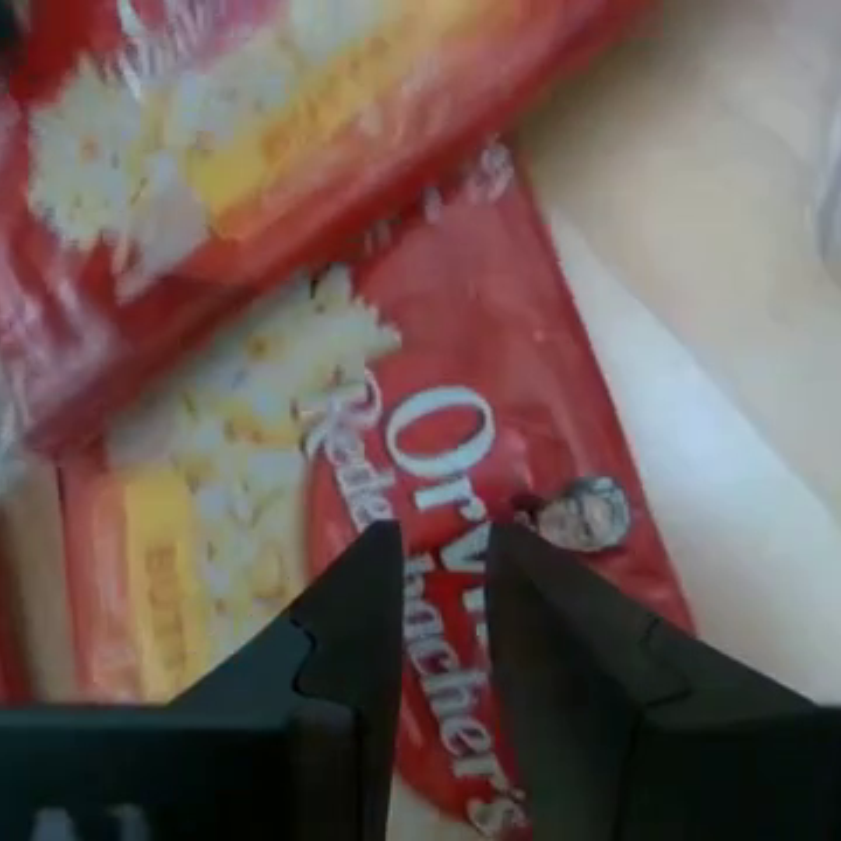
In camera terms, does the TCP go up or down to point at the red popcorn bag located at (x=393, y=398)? up
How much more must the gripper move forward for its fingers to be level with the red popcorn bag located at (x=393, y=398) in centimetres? 1.9
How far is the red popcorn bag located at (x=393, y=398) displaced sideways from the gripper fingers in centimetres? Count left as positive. 0.7
